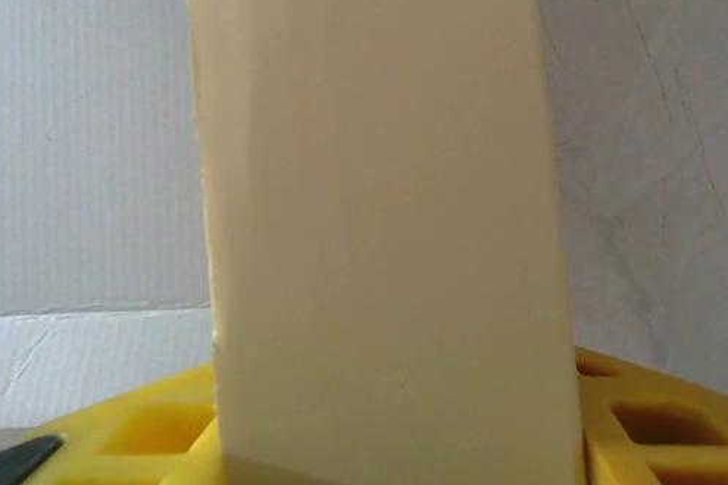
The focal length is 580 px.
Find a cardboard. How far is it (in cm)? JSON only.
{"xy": [396, 347], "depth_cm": 5.7}
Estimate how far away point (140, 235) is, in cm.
20.0
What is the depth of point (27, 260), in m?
0.198
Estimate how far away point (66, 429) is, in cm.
6.6
